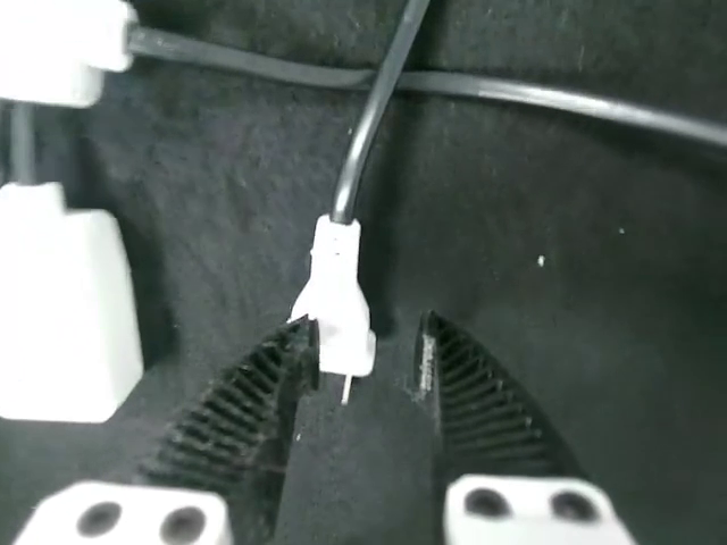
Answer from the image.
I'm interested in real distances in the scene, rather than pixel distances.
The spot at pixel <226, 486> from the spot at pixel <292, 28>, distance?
roughly 9.1 centimeters
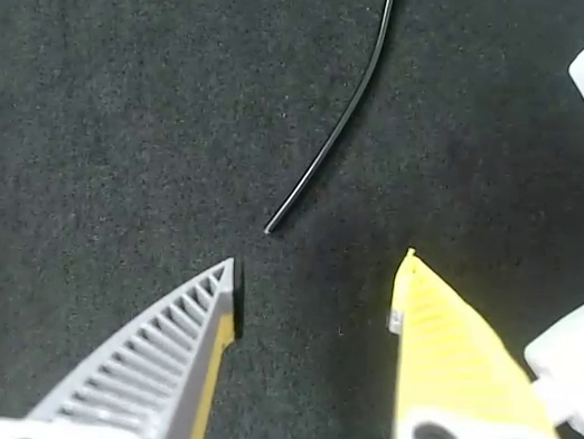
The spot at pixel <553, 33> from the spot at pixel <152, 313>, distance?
roughly 15.7 centimeters
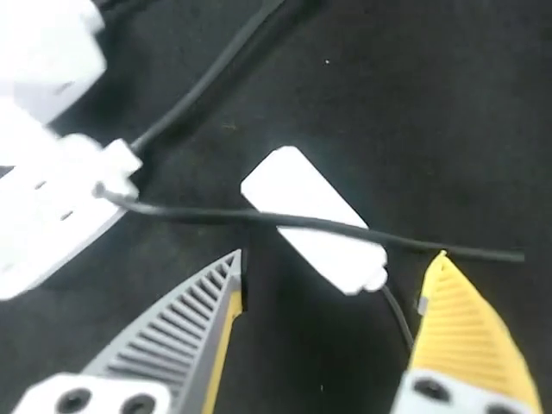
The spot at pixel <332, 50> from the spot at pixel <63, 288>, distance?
roughly 12.9 centimeters
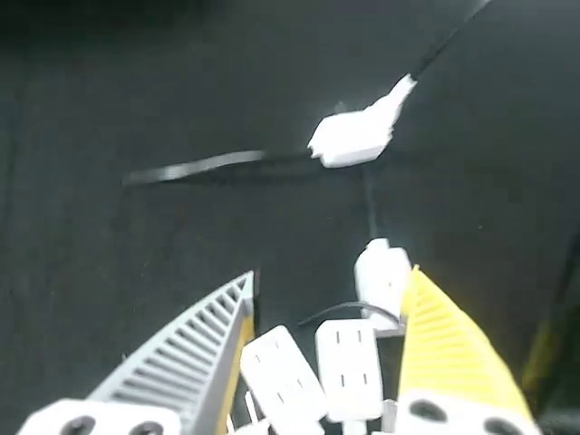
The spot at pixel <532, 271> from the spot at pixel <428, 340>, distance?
roughly 23.2 centimeters
